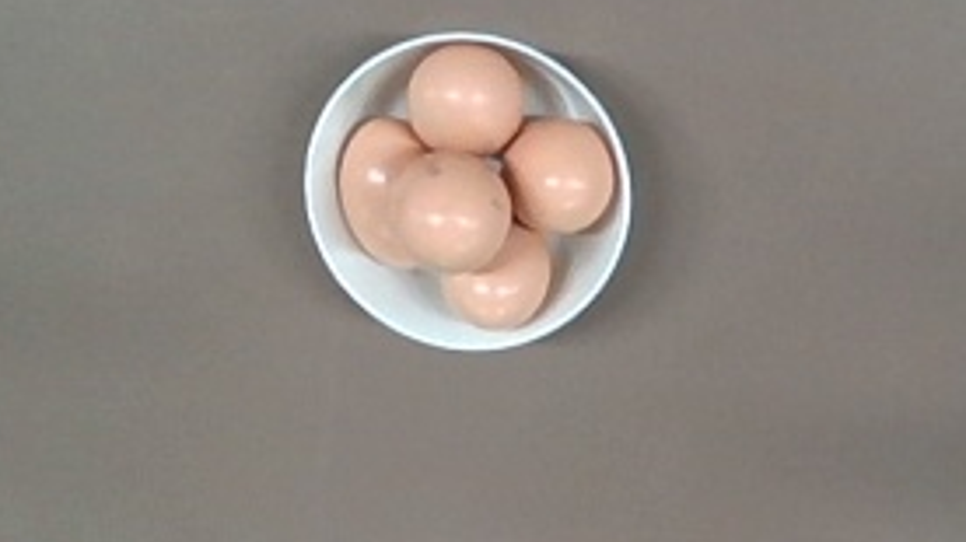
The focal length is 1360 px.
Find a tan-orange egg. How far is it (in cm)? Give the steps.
Location: (498, 295)
Edges: (463, 316), (547, 254)
Size in pixels = sqrt((547 - 463)^2 + (316 - 254)^2) = 104 px
Physical size: about 3.9 cm
Depth = focal length * physical size / size in pixels = 1360 * 3.9 / 104 = 51.0 cm
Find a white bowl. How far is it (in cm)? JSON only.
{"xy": [407, 302], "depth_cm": 52.1}
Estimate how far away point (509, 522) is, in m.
0.591
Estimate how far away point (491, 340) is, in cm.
51.2
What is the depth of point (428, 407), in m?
0.573
